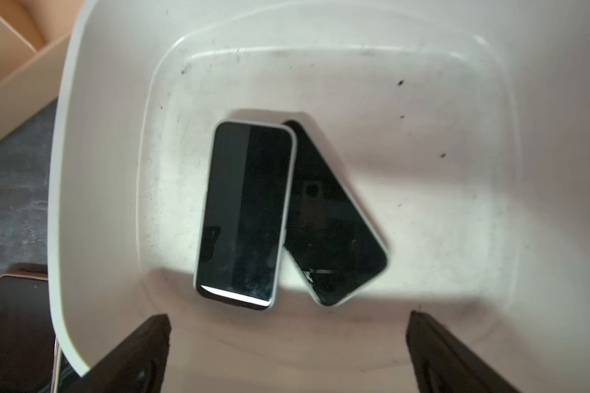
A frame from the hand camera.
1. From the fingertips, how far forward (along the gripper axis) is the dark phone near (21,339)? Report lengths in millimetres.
94mm
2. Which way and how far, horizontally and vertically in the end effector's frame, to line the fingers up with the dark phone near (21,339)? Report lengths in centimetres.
25cm left and 14cm down
